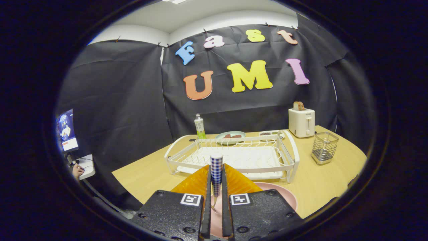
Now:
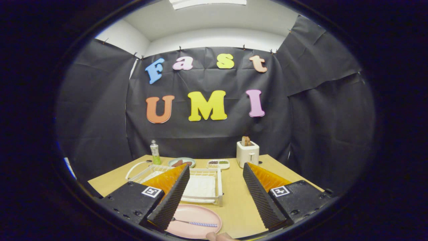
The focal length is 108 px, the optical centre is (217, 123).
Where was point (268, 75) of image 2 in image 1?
[300, 47]
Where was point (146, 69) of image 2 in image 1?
[176, 53]
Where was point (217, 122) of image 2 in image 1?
[263, 91]
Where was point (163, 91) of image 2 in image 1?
[200, 68]
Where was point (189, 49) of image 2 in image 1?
[214, 30]
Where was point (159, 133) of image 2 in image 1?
[202, 109]
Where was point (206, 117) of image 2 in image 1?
[250, 87]
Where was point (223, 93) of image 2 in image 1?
[263, 62]
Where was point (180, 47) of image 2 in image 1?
[204, 30]
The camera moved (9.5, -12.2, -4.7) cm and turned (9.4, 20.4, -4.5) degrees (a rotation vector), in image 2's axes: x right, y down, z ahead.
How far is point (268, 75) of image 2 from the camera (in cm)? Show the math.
Same point in image 1: (300, 47)
Lens distortion: too large to triangulate
Depth: about 97.4 cm
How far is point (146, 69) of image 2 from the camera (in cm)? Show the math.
Same point in image 1: (176, 53)
Lens distortion: too large to triangulate
Depth: about 92.8 cm
